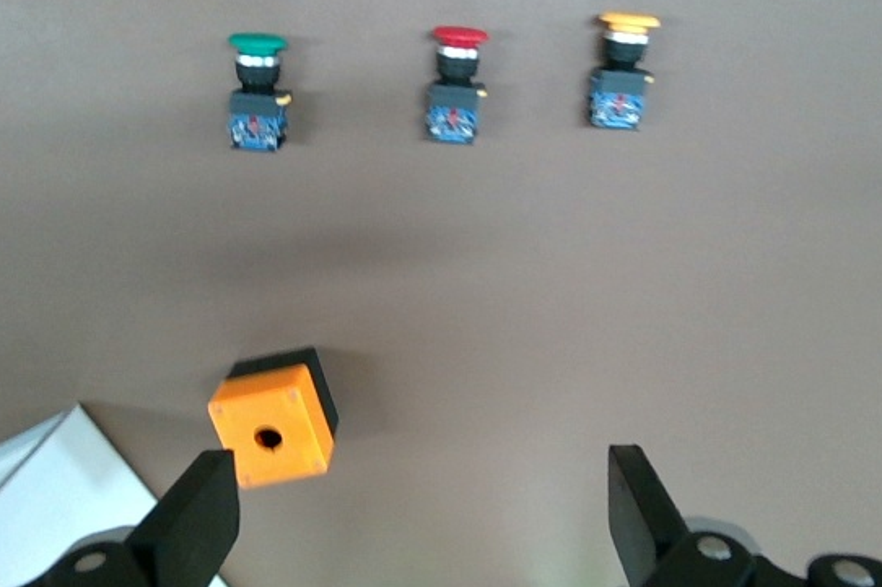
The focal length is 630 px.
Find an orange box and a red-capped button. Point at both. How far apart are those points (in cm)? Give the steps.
Orange box: at (274, 413), depth ≈ 47.1 cm
Red-capped button: at (451, 34), depth ≈ 42.2 cm
Gap across the image ≈ 30.0 cm
Depth gap = 47.1 − 42.2 = 4.9 cm
Straight-line distance = √(gap across the image² + depth gap²) = √(30.0² + 4.9²) = 30.4 cm
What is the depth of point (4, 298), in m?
0.502
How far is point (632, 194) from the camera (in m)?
0.486
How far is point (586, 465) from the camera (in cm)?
57.0
